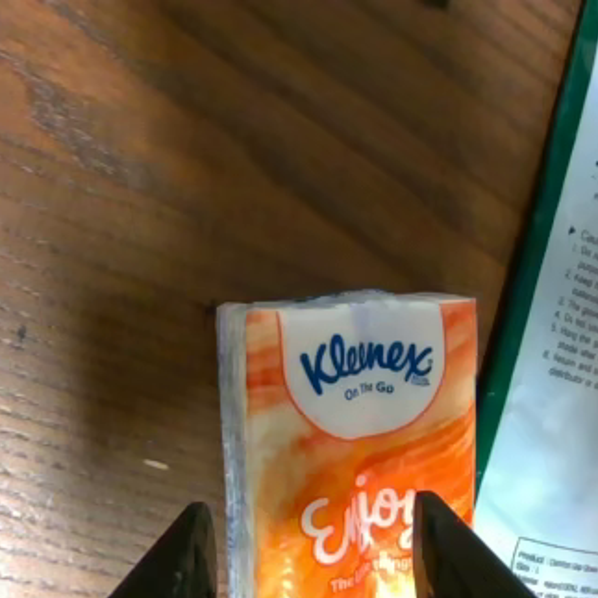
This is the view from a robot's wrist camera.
> How should the TCP move, along its own three axes, to reach the packet at (348, 367) in inches? Answer in a sentence.
The packet at (348, 367) is 0.4 inches right, 0.7 inches up and 1.0 inches forward.
